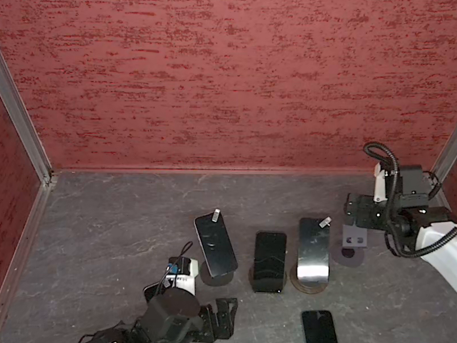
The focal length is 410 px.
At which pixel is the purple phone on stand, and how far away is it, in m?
(214, 238), 0.962 m
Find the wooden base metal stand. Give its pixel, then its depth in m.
(311, 285), 0.986 m
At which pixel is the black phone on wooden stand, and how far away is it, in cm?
(269, 255), 94.4 cm
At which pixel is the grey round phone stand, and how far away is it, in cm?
(206, 276), 95.3 cm
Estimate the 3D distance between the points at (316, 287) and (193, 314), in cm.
49.0
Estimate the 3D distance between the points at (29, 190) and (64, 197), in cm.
10.8
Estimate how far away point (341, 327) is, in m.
0.94
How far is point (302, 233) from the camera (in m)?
0.95
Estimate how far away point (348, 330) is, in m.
0.93
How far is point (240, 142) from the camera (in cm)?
117.7
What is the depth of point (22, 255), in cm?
109.5
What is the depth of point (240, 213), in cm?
114.1
